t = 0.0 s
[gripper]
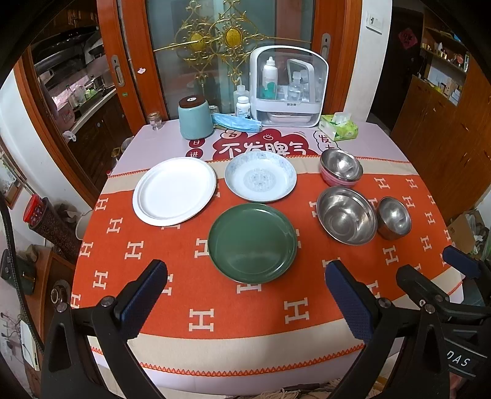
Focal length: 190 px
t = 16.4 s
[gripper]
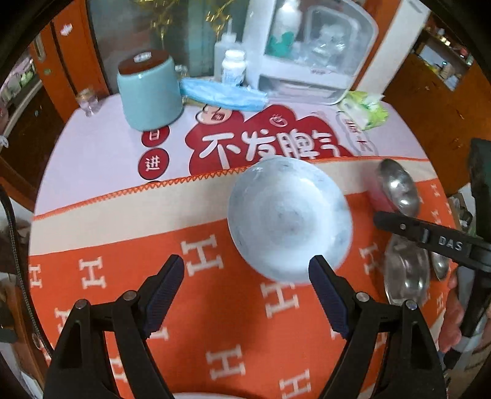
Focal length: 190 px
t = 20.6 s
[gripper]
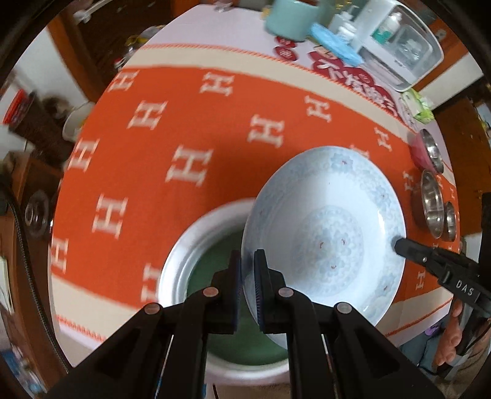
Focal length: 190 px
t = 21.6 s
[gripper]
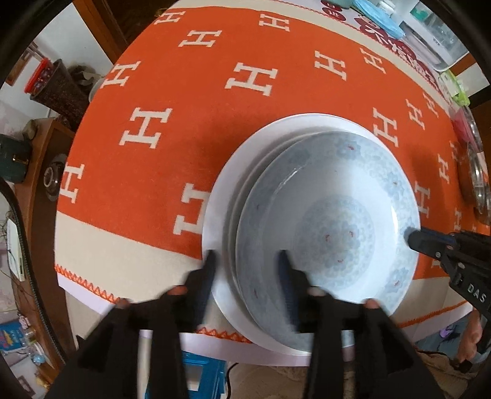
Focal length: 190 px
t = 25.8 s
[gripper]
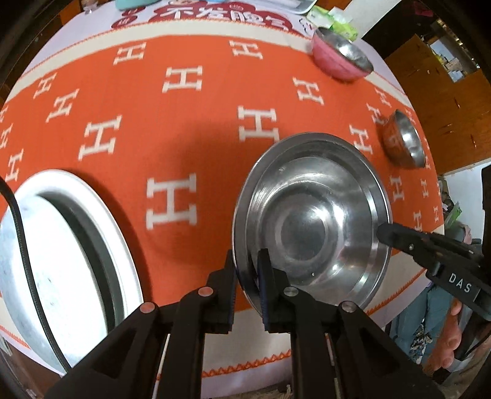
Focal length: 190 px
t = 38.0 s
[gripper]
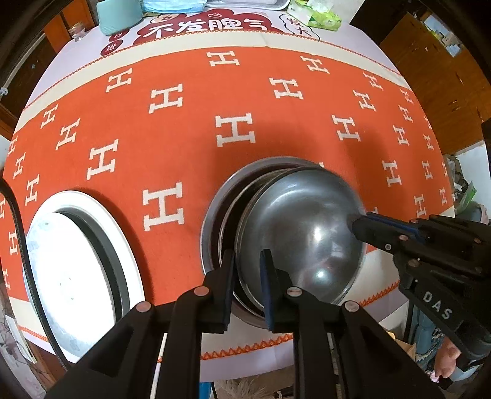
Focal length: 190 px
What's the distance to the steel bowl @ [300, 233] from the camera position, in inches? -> 5.3 in
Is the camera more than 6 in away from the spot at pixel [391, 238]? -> No
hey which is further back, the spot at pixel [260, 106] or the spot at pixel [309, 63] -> The spot at pixel [309, 63]
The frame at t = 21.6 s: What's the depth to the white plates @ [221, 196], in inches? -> 5.3 in
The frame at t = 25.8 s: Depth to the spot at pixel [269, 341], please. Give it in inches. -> 6.2 in
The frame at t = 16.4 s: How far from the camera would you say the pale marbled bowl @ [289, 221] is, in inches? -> 10.2 in
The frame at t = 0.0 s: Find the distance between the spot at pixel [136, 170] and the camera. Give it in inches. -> 20.8 in
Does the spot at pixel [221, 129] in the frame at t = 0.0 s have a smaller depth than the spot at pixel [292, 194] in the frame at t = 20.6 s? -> No
